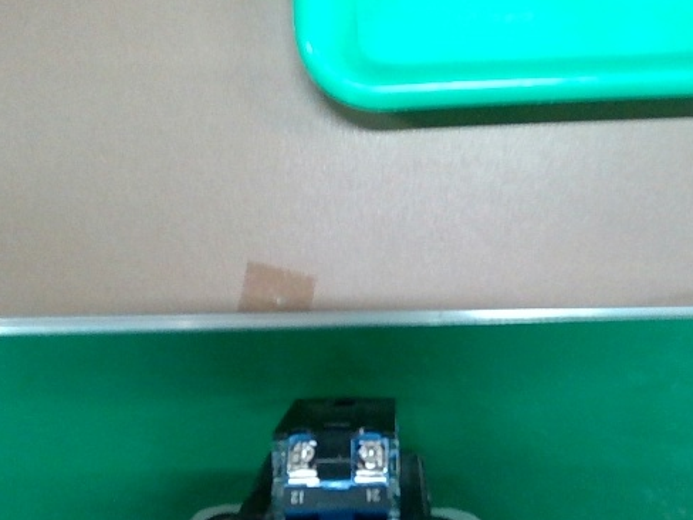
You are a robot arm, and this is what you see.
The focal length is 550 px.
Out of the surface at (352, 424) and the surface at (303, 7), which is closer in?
the surface at (352, 424)
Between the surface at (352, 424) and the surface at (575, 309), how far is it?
13.4 centimeters
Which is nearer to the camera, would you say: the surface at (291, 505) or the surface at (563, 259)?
the surface at (291, 505)
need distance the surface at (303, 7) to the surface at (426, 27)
5.1 centimeters
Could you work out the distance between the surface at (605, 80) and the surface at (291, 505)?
17.4 centimeters
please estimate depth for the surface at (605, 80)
19.2 centimeters
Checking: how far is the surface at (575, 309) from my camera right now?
21.9 centimeters
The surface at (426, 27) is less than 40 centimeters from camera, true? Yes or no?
yes
